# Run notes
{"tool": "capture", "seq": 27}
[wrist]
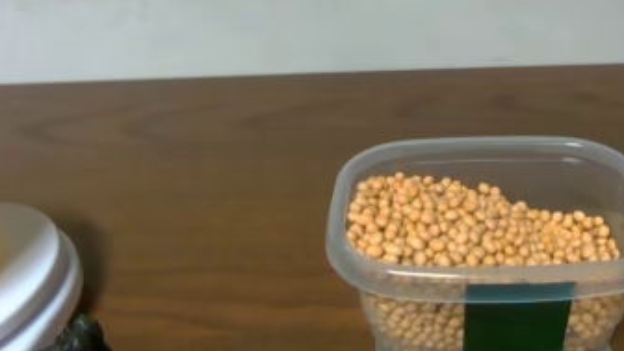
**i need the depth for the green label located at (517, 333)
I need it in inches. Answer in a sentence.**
The green label located at (517, 333) appears at a camera distance of 10.2 inches.

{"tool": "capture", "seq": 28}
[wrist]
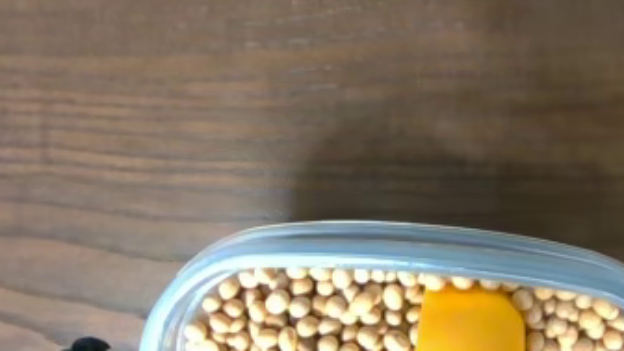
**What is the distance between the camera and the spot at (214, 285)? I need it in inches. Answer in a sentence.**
The estimated depth of the spot at (214, 285) from the camera is 7.1 inches.

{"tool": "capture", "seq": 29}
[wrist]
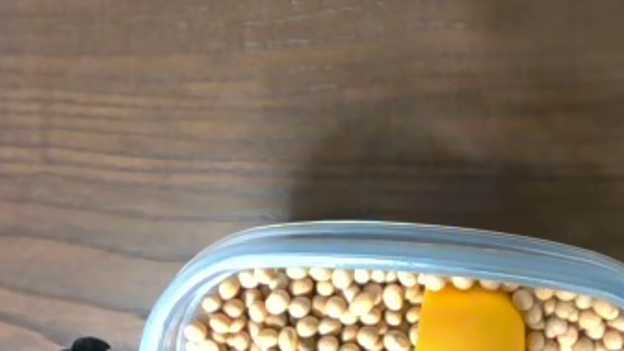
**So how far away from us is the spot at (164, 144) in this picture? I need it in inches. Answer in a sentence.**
The spot at (164, 144) has a depth from the camera of 10.0 inches.

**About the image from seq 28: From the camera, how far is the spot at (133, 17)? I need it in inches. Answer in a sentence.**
In camera coordinates, the spot at (133, 17) has a depth of 9.9 inches.

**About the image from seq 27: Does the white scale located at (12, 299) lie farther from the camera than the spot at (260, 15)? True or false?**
False

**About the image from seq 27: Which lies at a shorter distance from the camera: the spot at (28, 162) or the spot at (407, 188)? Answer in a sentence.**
Measured from the camera, the closer of the spot at (28, 162) and the spot at (407, 188) is the spot at (407, 188).

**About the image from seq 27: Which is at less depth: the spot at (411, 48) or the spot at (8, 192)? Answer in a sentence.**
In the comparison between the spot at (411, 48) and the spot at (8, 192), the closer to the camera is the spot at (8, 192).

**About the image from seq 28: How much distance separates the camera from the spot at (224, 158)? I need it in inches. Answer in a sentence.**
The estimated depth of the spot at (224, 158) from the camera is 9.8 inches.

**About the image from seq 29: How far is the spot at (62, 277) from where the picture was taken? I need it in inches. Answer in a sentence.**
Seen from the camera, the spot at (62, 277) lies at a depth of 10.7 inches.

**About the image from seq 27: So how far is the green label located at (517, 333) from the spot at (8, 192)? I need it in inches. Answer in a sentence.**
The distance from the green label located at (517, 333) to the spot at (8, 192) is 15.7 inches.

